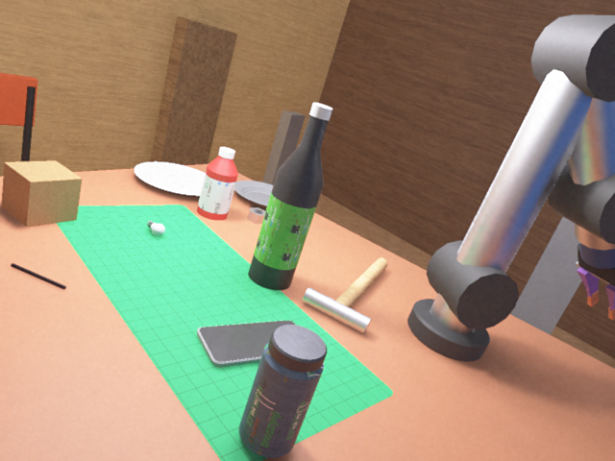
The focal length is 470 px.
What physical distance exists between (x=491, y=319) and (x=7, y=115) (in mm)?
1738

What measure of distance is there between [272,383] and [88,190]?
0.655m

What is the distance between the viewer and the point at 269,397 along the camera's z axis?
44.0 centimetres

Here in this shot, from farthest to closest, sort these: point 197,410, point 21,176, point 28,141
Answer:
1. point 28,141
2. point 21,176
3. point 197,410

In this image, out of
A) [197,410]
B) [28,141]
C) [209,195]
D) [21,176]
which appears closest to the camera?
[197,410]

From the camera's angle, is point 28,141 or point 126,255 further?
point 28,141

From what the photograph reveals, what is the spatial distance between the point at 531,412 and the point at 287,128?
243.5cm

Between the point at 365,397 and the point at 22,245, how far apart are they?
0.526 metres

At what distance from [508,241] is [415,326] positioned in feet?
0.655

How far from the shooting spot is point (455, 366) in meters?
0.732

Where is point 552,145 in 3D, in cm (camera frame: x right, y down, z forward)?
(33.5, -11.7, 64.8)

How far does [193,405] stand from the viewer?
0.503 metres

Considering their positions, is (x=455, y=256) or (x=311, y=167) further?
(x=455, y=256)

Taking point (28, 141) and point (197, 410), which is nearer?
point (197, 410)

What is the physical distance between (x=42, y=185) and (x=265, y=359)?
492mm

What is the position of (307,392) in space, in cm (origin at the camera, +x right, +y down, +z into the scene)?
(0.0, 15.1, 44.1)

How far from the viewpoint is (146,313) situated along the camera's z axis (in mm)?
621

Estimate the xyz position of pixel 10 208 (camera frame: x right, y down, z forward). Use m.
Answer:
(-0.469, -0.034, 0.744)

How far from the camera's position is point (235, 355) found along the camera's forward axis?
1.919 feet

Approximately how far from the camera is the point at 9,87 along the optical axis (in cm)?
164.3

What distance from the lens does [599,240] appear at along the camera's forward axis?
0.704m

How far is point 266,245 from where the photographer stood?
29.63 inches

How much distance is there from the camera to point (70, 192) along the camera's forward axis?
75.9 cm
